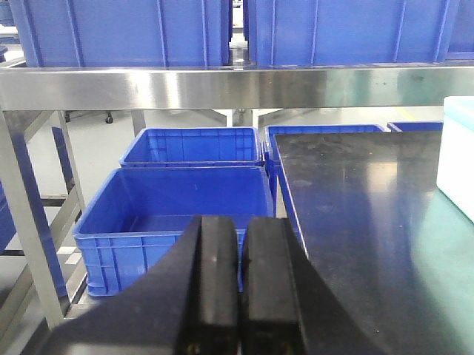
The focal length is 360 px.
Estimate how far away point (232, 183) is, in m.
1.081
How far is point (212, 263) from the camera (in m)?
0.095
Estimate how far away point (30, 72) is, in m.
0.552
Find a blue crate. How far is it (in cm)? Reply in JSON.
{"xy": [144, 207], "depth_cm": 115.4}
